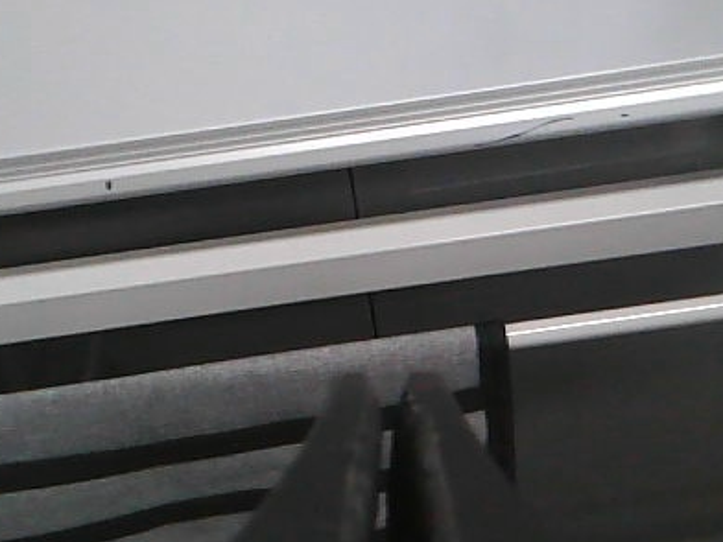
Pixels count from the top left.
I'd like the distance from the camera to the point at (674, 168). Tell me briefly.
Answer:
Somewhere near 318 mm.
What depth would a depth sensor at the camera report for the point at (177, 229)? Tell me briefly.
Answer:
Looks like 319 mm.
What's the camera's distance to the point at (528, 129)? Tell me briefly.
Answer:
Depth: 288 mm.
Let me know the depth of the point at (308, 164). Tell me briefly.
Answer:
It's roughly 294 mm from the lens.
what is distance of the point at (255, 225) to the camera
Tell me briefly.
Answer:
Maybe 321 mm.
